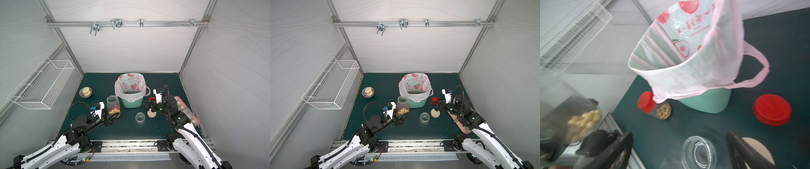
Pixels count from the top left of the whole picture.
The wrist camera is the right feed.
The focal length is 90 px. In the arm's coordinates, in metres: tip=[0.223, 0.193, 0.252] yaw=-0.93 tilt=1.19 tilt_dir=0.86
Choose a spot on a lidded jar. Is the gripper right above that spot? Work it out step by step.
Lidded jar: pixel (655, 108)
Spot straight below the gripper: (721, 153)
Gap right in the image: about -0.184 m
Gap up in the image: about 0.126 m
Image right, in the arm's axes = (cos(yaw), sin(yaw)) = (cos(-0.93), sin(-0.93)) = (0.598, -0.802)
Image up, in the arm's axes = (-sin(yaw), cos(yaw)) = (0.802, 0.598)
Move = gap right * image right + gap up * image up = -0.184 * (0.598, -0.802) + 0.126 * (0.802, 0.598) = (-0.009, 0.223) m
Target = tip + move = (0.223, 0.193) + (-0.009, 0.223) = (0.214, 0.416) m
Length of the move = sqrt((-0.009)^2 + 0.223^2) = 0.223 m
Lined up (within 0.02 m)? 0.223 >= 0.02, so no
